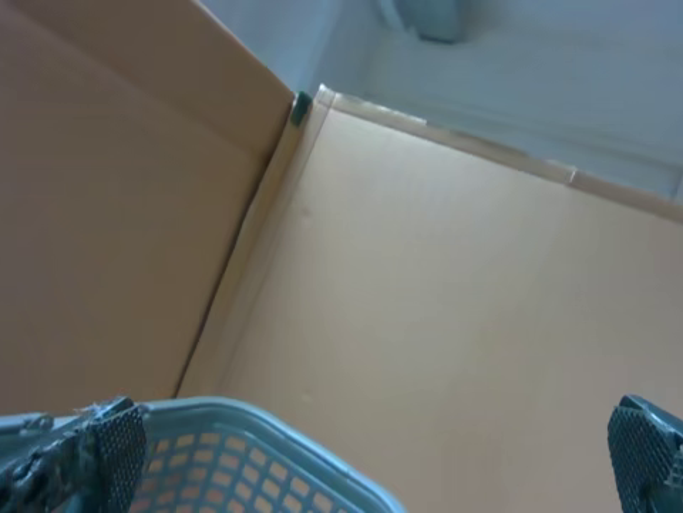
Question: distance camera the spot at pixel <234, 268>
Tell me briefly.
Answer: Around 872 millimeters.

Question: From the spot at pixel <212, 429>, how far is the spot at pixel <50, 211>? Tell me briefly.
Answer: ~329 millimeters

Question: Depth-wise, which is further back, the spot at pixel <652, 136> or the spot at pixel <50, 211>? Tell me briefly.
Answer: The spot at pixel <652, 136>, it's more distant.

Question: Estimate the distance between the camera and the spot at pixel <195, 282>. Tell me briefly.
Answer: The spot at pixel <195, 282> sits about 808 millimeters away.

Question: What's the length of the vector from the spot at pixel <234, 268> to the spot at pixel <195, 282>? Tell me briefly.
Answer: Estimated: 84 millimeters.

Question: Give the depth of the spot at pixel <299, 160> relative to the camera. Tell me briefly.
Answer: Around 913 millimeters.

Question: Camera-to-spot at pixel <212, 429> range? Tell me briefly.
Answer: Looks like 599 millimeters.

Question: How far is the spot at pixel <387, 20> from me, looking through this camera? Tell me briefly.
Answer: The depth is 2689 millimeters.

